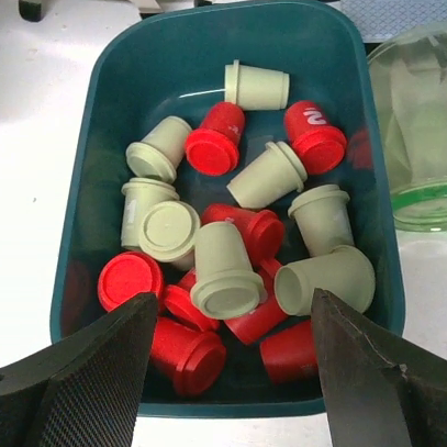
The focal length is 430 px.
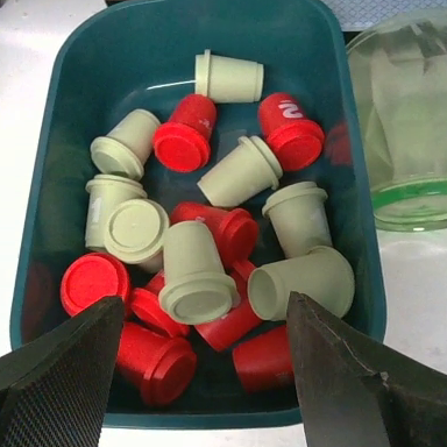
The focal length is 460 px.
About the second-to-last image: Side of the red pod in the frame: right.
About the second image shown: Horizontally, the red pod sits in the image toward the right.
